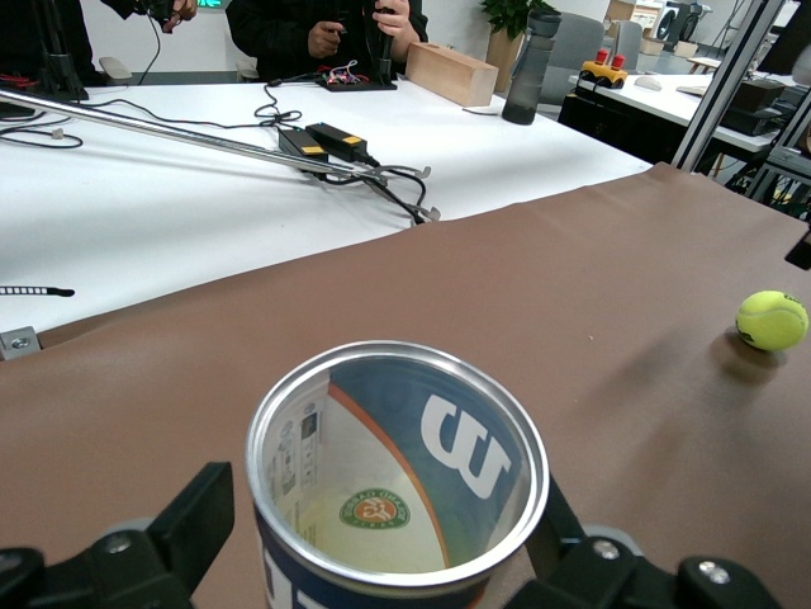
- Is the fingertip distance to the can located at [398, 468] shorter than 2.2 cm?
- yep
